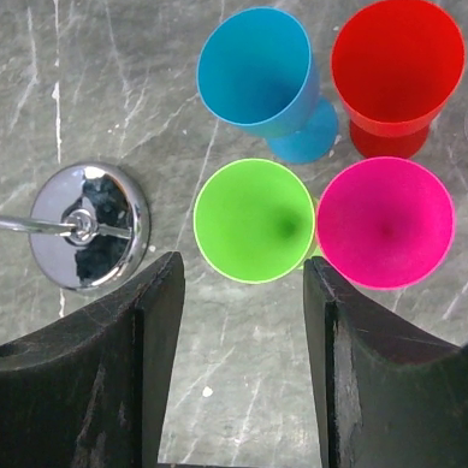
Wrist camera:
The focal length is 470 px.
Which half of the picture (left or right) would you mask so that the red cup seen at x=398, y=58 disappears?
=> Right
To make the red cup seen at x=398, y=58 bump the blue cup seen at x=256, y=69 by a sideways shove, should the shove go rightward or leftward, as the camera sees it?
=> Leftward
